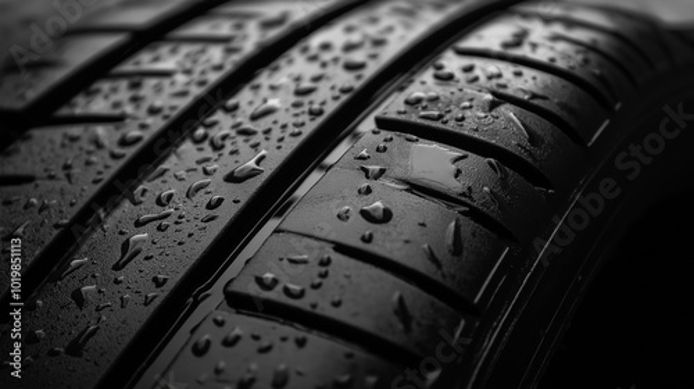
shallower of the spot at (x=425, y=46) and the tread block near (x=449, y=181): the tread block near (x=449, y=181)
est. distance the water droplet near (x=433, y=167) to the tread block near (x=449, y=181): 0.004m
the spot at (x=40, y=184) compared to the spot at (x=449, y=263), nearer: the spot at (x=449, y=263)
estimated depth of the water droplet near (x=433, y=167): 0.211m
lens-to-spot at (x=97, y=242) distance: 0.215m
distance between the spot at (x=97, y=242) and the spot at (x=425, y=46): 0.092m
